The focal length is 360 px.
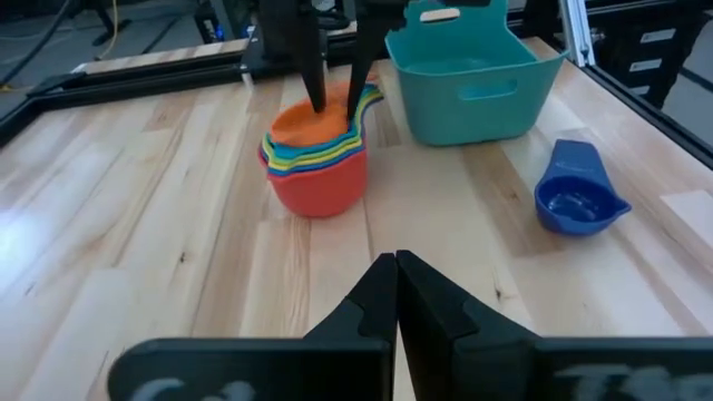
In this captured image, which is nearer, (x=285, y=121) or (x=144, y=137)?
(x=285, y=121)

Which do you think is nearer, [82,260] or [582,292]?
[582,292]

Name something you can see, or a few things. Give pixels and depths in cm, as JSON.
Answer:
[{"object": "teal basket", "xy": [474, 82], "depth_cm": 28.2}, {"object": "blue cup", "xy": [577, 203], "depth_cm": 25.5}]

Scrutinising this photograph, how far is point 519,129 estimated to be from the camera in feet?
1.063

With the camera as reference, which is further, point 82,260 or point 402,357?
point 82,260

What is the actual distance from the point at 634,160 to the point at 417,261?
0.957 feet

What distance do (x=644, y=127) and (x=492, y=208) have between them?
0.182 m

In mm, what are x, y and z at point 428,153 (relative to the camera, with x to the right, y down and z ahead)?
(63, -48, 336)

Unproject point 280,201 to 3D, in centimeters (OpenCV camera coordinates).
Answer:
(-6.9, -0.3, 31.2)

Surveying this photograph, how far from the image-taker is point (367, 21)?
0.214 metres

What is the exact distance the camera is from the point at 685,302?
0.204 meters

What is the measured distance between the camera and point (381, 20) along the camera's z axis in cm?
21.4

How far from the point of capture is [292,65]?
489mm

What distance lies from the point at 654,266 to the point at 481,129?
162 millimetres

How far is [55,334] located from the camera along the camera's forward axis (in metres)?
0.240

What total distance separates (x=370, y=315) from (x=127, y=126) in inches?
19.67

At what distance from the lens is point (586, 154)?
291 mm

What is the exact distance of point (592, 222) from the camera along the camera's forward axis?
9.45 inches
